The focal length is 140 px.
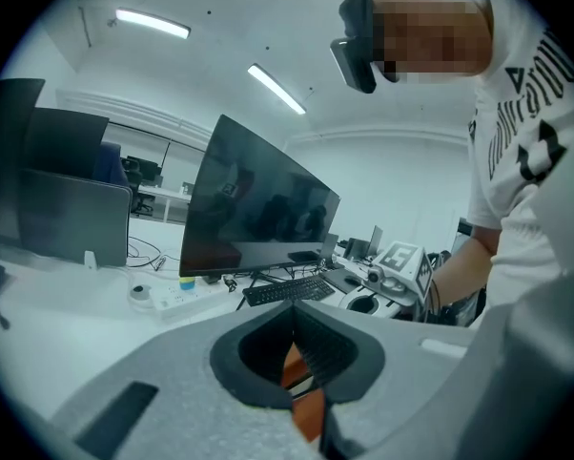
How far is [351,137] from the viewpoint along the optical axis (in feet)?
8.643

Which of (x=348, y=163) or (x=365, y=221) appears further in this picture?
(x=348, y=163)

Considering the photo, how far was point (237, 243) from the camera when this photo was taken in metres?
0.382

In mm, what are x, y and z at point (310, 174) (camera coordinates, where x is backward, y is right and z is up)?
(-474, 79, 192)

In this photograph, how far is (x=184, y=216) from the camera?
3.046 meters

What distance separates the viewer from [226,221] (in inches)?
13.29

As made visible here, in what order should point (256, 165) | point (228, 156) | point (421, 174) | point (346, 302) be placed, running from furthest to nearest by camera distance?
point (421, 174)
point (256, 165)
point (228, 156)
point (346, 302)

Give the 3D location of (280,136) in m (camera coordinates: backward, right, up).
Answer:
(-3.630, -0.187, 2.597)

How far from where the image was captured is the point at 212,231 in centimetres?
32.0

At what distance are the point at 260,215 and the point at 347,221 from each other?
2483 millimetres

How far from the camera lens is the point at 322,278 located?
81.2 centimetres

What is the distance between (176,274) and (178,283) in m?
0.103

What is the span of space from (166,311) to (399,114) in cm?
362.6

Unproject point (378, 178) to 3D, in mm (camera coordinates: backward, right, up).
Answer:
(-2240, 1622, 921)

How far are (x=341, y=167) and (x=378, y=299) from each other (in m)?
3.087

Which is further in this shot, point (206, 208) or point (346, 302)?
point (206, 208)

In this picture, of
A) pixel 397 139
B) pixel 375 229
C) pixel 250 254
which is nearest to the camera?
pixel 250 254

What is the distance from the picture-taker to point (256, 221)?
0.400m

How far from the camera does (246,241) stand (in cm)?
39.9

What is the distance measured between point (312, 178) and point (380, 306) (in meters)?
0.438

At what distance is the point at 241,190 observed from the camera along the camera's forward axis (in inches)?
13.19

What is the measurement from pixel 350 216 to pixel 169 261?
266.2cm

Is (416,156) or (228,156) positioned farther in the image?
(416,156)
